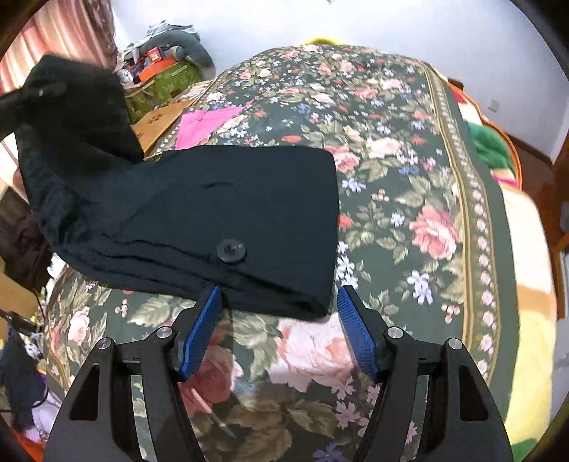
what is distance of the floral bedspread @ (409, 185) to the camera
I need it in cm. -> 20.2
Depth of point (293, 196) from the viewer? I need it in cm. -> 17.4
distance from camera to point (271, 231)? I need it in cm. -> 14.9
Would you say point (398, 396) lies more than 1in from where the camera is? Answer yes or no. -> yes
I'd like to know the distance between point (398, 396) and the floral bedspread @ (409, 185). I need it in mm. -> 216
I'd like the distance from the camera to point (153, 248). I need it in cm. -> 13.2
